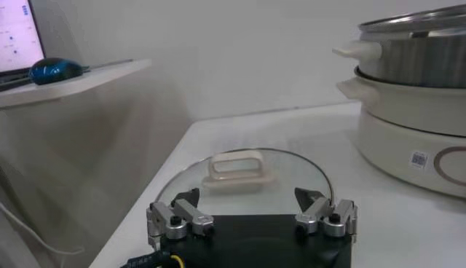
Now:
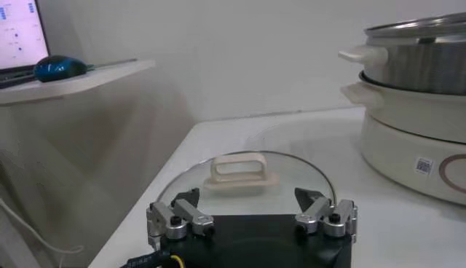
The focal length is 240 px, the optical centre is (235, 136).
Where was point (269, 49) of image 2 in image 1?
[265, 46]
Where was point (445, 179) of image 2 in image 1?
[440, 172]
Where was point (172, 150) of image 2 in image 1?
[170, 149]
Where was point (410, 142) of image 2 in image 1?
[405, 136]
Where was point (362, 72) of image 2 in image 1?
[357, 67]
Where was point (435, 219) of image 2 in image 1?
[431, 212]
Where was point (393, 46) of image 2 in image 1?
[387, 40]
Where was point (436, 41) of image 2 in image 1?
[429, 35]
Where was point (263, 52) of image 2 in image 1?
[259, 49]
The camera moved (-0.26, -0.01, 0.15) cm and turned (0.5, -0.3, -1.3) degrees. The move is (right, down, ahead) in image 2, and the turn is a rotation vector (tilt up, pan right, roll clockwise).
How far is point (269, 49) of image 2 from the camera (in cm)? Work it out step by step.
Match in image 1: (265, 46)
Lens distortion: small
With the camera's turn undone = (265, 46) rotated by (-0.5, 0.3, 1.3) degrees = (268, 49)
Disparity in x = 268 - 269 = -1 px, too small to triangulate
Depth ≈ 65.7 cm
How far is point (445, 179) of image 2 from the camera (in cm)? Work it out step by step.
Match in image 1: (440, 172)
Lens distortion: small
With the camera's turn undone = (440, 172) rotated by (-0.5, 0.3, 1.3) degrees = (442, 179)
Disparity in x = 442 - 445 = -3 px, too small to triangulate
Depth ≈ 29.0 cm
